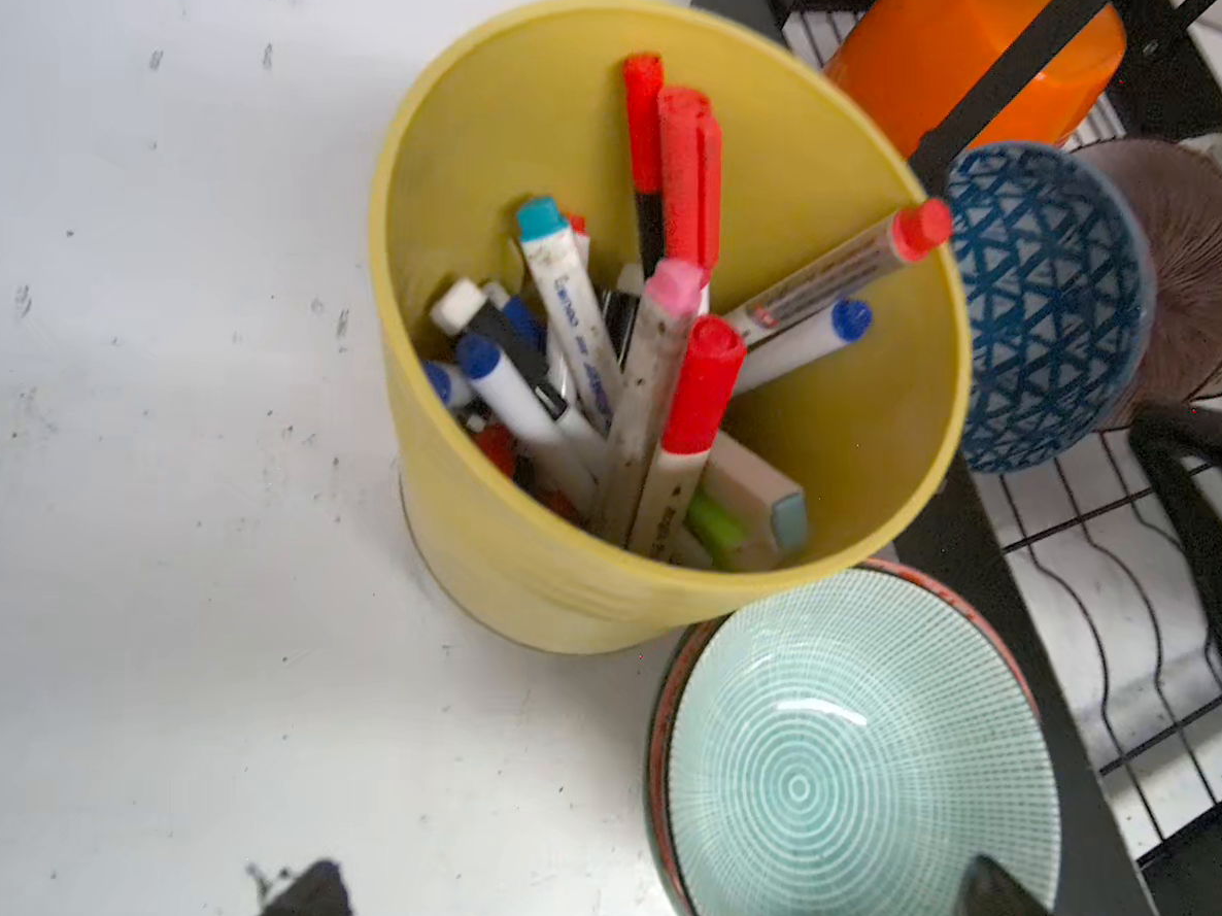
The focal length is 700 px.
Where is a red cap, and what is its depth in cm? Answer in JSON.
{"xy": [717, 350], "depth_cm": 13.7}
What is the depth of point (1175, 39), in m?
0.391
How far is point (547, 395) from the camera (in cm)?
18.3
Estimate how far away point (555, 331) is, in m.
0.188
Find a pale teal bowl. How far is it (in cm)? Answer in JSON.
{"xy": [854, 762], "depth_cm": 22.8}
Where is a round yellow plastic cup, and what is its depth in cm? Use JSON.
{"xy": [511, 114], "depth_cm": 14.8}
